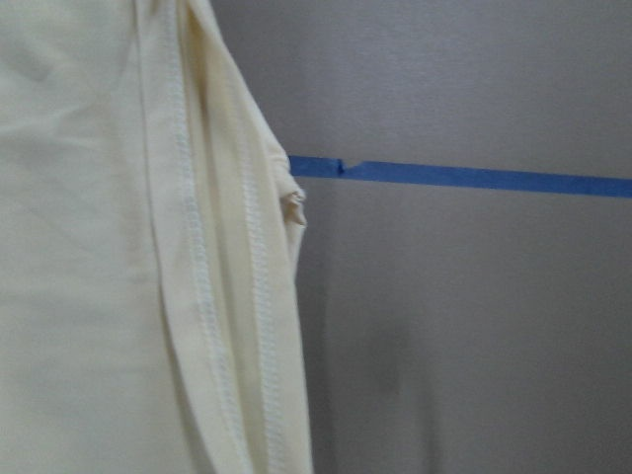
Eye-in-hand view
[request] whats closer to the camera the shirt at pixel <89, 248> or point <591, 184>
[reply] The shirt at pixel <89, 248>.
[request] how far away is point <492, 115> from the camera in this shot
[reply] About 23.5 centimetres.
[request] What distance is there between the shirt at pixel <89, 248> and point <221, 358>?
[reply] About 7.4 centimetres.
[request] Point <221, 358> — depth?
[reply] About 19.2 centimetres.
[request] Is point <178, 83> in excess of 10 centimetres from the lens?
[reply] Yes.
